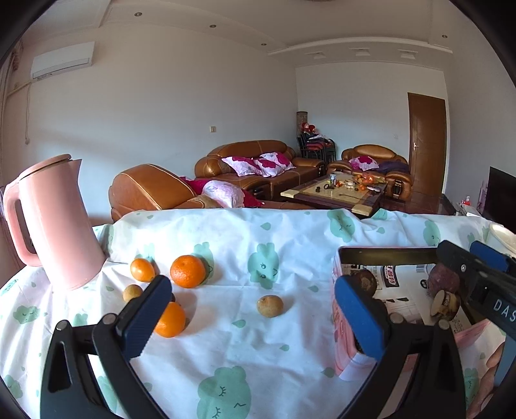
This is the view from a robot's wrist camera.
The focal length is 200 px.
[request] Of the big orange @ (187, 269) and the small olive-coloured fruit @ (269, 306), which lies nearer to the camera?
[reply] small olive-coloured fruit
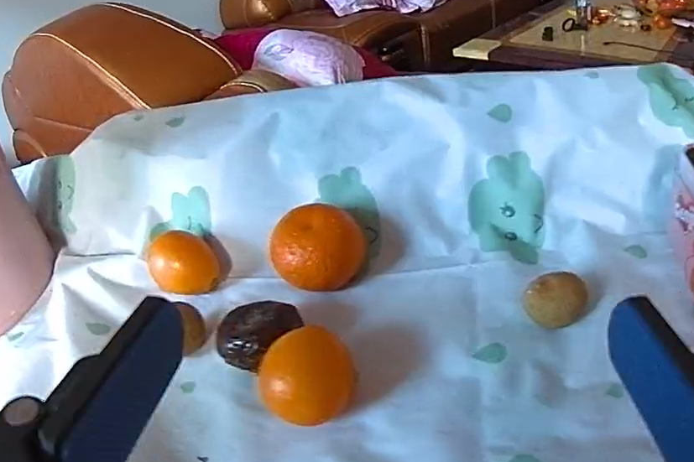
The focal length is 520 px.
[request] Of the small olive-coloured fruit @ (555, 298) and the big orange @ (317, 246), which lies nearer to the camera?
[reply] small olive-coloured fruit
